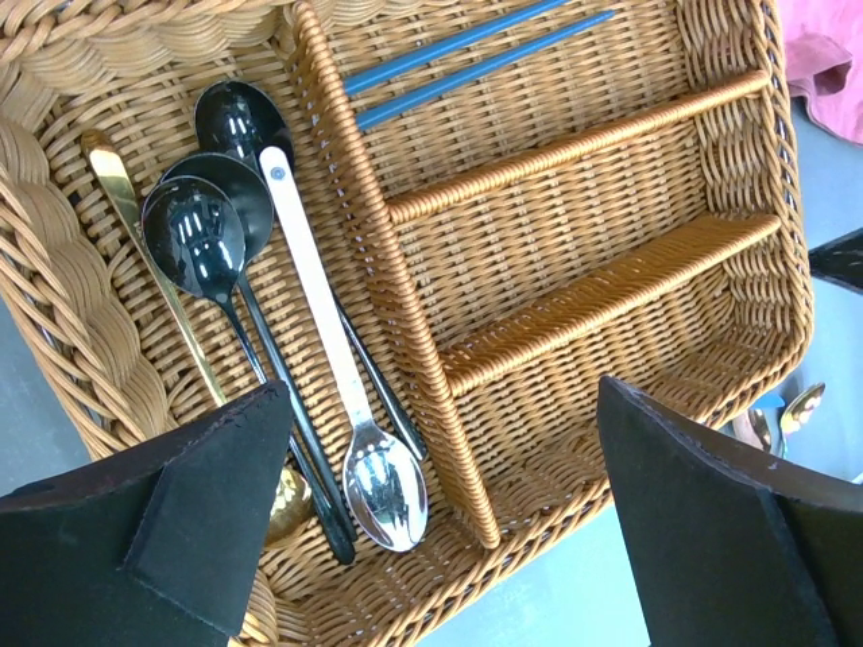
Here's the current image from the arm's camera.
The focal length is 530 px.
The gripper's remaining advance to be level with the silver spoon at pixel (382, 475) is 33 mm.
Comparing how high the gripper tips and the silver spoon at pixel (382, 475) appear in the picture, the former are higher.
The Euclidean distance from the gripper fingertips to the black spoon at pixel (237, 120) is 147 mm.
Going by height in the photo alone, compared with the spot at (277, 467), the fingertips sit higher.
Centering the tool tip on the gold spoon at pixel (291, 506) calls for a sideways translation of 74 mm to the left.
